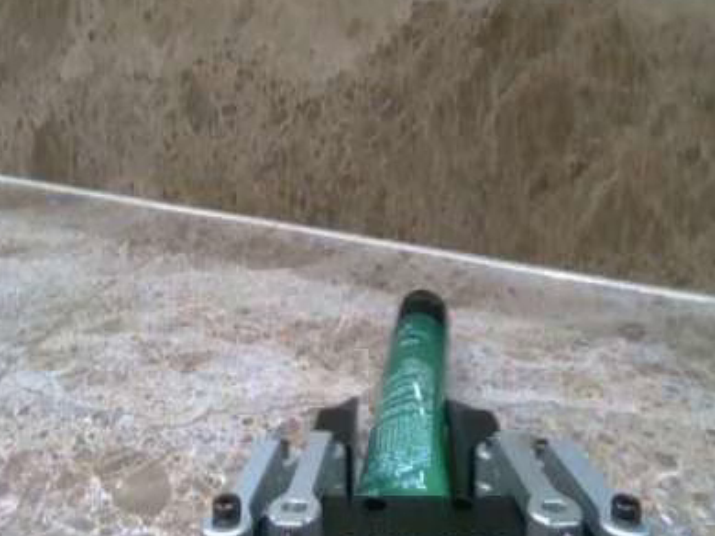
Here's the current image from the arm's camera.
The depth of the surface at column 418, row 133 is 333 mm.
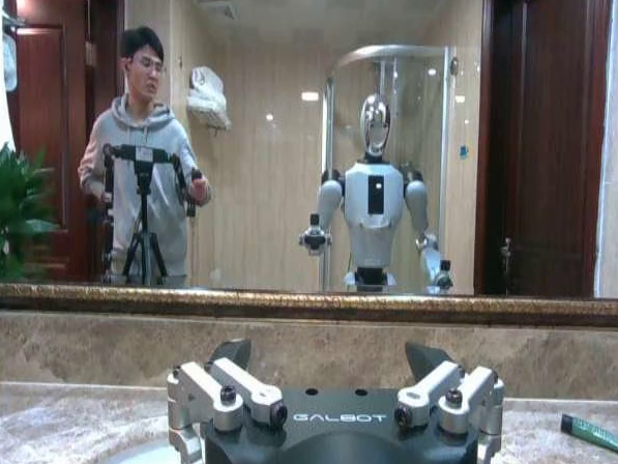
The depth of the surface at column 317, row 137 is 2886 mm.
